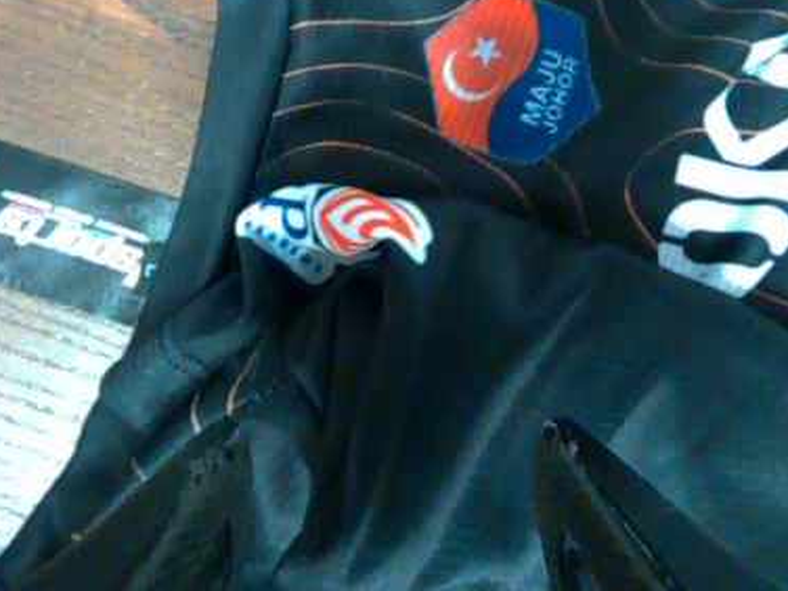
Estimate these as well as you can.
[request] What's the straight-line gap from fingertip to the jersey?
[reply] 6 cm
